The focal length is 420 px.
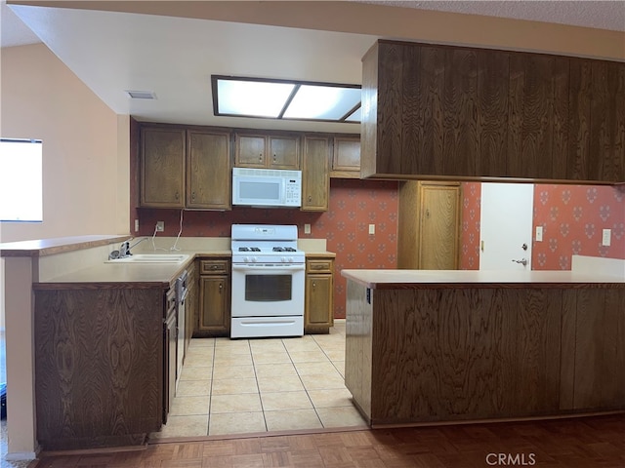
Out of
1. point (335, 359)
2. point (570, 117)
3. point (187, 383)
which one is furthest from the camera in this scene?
point (335, 359)

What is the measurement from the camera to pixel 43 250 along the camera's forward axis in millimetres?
2033

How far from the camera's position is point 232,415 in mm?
2531

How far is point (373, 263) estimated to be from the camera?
5.07 meters

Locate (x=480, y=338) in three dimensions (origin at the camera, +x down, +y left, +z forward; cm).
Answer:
(62, -99, 244)

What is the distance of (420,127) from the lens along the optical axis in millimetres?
2273

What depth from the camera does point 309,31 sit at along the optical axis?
6.82 feet

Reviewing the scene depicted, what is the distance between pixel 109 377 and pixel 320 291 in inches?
103

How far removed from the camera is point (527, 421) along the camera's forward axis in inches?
98.0

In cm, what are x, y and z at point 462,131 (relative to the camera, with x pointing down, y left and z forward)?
(-58, -84, 233)

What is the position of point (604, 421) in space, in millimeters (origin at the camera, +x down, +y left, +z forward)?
(1136, -1761, 2508)

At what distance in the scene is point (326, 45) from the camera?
2232 millimetres

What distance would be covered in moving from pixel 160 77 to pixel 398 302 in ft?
7.14

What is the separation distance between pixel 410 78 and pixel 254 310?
111 inches

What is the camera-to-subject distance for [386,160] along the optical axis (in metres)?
2.24

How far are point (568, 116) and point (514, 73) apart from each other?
17.2 inches

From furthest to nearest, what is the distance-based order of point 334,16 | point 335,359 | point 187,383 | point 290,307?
point 290,307
point 335,359
point 187,383
point 334,16

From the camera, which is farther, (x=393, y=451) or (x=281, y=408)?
(x=281, y=408)

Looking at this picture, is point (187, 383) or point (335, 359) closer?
point (187, 383)

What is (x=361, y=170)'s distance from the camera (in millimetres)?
2479

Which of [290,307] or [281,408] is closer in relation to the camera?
[281,408]

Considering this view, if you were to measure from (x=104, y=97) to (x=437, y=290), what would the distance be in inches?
118

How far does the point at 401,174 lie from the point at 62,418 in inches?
85.5
